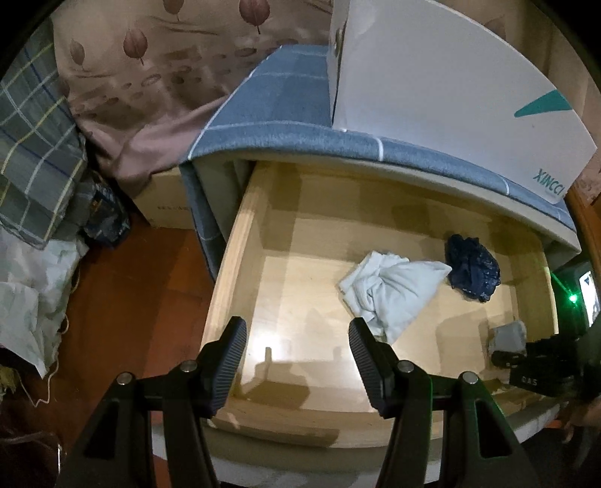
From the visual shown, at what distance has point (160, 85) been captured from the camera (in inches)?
14.01

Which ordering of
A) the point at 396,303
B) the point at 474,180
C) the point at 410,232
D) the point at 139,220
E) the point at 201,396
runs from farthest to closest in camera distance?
the point at 139,220 → the point at 410,232 → the point at 396,303 → the point at 474,180 → the point at 201,396

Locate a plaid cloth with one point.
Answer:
(34, 150)

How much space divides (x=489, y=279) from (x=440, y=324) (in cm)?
9.2

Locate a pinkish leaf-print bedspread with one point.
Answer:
[158, 75]

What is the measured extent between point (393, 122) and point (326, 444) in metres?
0.22

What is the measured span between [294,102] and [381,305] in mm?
199

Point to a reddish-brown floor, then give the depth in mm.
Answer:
(150, 285), 555 mm

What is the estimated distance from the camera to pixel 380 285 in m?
0.21

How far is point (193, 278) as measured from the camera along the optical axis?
571mm

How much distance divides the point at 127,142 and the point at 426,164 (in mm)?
663

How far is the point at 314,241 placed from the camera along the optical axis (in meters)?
0.27

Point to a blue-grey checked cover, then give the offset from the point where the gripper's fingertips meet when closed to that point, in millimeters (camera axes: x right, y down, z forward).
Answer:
(286, 101), offset (-10, -169, 36)

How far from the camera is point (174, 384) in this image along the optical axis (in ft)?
0.20

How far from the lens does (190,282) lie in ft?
1.86

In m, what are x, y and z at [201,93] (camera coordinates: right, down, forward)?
(-0.223, -0.381, 0.401)

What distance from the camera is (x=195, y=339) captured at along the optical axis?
19.69 inches

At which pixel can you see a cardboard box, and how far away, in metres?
(165,203), 0.520 metres

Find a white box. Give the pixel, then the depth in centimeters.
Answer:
[443, 94], 10.1 centimeters

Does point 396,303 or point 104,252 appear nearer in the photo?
point 396,303

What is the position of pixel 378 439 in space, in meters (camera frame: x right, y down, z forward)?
(0.056, 0.125, 0.114)

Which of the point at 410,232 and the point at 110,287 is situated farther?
the point at 110,287

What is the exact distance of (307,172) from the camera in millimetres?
317
